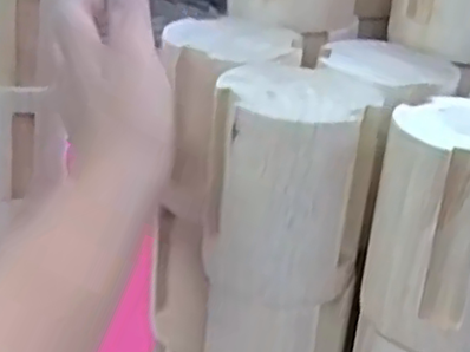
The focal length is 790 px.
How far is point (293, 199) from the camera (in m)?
0.36
